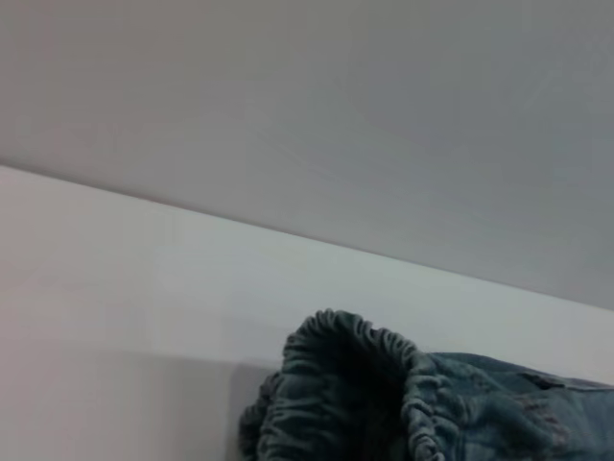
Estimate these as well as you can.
Operator: Give me the range from the camera to the counter near column 114, row 288.
Robot: About 28 centimetres.
Operator: what is distance between the counter near column 114, row 288 and the spot at column 177, row 299
Robot: About 3 centimetres.
Operator: From the camera, how far is the spot at column 177, row 299?
Robot: About 29 centimetres.
